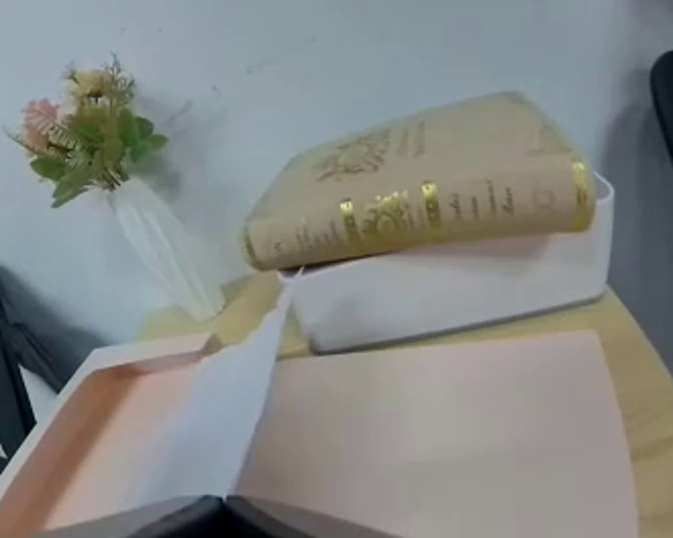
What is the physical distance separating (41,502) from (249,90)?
53.7 cm

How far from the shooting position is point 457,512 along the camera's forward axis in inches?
5.73

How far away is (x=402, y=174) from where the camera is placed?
209 millimetres

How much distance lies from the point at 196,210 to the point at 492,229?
0.377m

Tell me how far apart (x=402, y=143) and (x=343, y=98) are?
0.151 meters

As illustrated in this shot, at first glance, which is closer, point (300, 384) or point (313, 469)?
point (313, 469)

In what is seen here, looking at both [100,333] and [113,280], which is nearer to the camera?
[113,280]

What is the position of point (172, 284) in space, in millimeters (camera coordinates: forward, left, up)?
(361, 208, -13)

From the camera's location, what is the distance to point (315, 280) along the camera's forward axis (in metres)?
0.238

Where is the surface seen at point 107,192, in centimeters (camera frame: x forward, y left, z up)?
(31.1, 26.7, 11.0)

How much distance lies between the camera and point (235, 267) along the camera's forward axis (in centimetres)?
47.2

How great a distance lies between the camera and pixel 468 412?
0.647 ft

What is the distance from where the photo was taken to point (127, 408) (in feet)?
0.908

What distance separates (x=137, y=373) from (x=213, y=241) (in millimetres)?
230

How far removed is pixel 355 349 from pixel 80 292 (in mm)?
581

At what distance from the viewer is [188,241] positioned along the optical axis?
36.8cm

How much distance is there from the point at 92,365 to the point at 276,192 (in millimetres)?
310

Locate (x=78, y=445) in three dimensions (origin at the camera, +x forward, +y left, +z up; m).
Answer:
(0.227, 0.285, -0.196)

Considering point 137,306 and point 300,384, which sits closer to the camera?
point 300,384

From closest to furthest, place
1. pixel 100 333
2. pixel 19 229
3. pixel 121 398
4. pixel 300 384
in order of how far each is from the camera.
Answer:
1. pixel 300 384
2. pixel 121 398
3. pixel 19 229
4. pixel 100 333

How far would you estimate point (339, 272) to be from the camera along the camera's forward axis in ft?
0.766

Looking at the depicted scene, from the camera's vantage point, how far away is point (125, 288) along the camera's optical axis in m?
0.489

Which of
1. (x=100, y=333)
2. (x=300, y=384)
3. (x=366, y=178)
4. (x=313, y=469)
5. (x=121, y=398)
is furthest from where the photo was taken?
(x=100, y=333)
